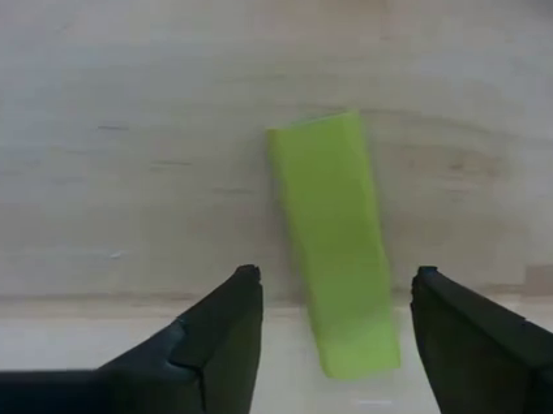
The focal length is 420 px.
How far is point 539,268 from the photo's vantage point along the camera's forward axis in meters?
0.126

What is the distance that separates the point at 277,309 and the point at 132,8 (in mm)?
96

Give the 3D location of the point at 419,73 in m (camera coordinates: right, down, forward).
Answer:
(0.039, -0.036, 0.113)

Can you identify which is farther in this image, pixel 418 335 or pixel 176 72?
pixel 176 72

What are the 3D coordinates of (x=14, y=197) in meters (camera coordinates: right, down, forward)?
(-0.079, -0.003, 0.132)

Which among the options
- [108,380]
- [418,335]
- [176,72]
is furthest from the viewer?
[176,72]

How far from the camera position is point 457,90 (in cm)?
11.3

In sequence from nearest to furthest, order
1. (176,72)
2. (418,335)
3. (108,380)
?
(108,380)
(418,335)
(176,72)

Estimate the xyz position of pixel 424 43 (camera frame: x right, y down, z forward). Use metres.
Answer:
(0.039, -0.044, 0.110)

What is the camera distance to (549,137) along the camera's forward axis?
0.376ft

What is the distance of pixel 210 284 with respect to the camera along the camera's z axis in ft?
0.443

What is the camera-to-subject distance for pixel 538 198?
0.120m

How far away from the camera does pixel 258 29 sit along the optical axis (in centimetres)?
11.3

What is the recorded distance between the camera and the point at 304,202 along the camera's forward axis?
0.365 feet

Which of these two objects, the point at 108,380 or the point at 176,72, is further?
the point at 176,72

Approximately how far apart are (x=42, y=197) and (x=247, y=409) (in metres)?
0.089

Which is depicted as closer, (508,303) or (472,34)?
(472,34)

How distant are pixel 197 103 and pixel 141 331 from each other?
0.077 meters

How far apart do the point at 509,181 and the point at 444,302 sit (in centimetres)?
5.7

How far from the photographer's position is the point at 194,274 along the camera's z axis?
134mm

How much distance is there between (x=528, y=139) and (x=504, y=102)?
1.3 cm

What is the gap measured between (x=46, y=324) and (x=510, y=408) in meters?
0.139

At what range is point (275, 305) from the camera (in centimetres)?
13.5
